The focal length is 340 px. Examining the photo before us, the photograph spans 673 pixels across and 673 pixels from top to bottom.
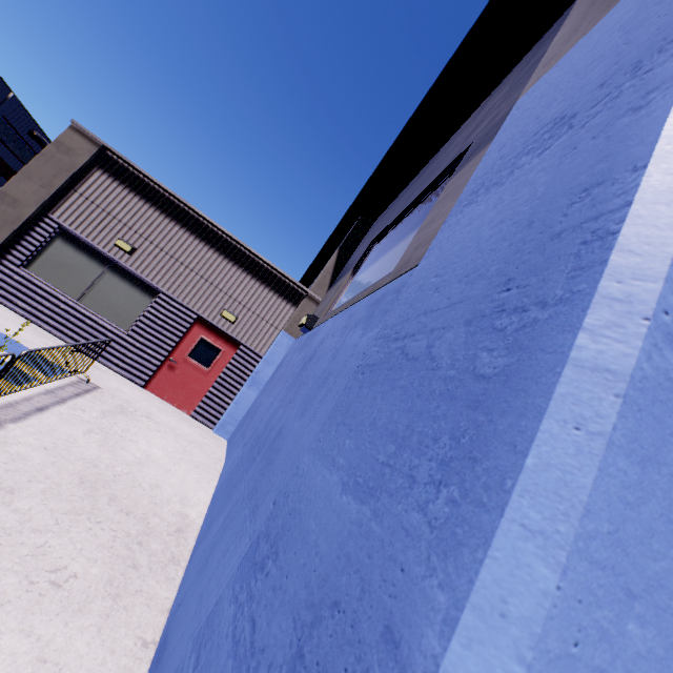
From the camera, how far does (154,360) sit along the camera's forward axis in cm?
945

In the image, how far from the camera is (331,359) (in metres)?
4.29

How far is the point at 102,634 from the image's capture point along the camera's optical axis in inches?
120

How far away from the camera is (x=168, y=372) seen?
9.60 meters

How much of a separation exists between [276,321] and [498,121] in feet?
25.4

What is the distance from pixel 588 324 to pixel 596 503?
0.24m

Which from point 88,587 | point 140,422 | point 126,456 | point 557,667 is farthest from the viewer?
point 140,422

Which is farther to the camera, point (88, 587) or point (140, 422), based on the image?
point (140, 422)

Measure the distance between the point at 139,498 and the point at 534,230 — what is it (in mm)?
5723

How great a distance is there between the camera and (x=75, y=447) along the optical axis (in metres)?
4.87

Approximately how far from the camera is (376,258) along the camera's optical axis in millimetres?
7070

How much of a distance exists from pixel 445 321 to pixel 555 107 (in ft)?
3.09

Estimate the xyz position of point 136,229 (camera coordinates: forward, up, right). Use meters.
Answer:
(9.69, 3.07, -5.77)

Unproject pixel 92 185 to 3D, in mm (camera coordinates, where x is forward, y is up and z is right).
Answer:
(9492, 4257, -6897)

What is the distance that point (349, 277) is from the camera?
27.9ft

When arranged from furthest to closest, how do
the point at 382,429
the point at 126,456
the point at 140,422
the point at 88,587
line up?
the point at 140,422
the point at 126,456
the point at 88,587
the point at 382,429

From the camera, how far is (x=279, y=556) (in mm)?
907

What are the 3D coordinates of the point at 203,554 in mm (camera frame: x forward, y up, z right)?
(3854, -2499, -1523)

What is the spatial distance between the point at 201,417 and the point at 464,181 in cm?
884

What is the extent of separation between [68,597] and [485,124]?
7506mm

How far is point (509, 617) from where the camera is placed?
38cm

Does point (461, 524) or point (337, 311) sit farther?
point (337, 311)

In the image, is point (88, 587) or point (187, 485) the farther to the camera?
point (187, 485)
